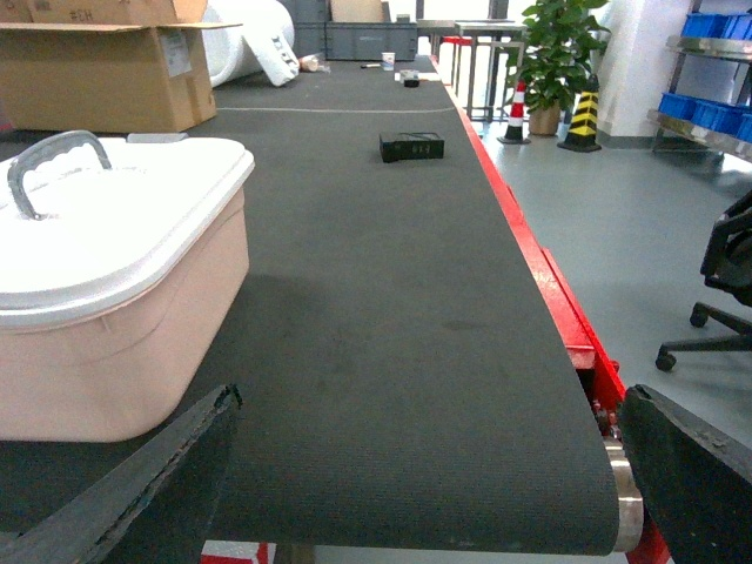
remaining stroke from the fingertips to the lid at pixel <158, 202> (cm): 27.1
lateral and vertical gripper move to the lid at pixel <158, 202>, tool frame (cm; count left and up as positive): (18.8, -5.2)
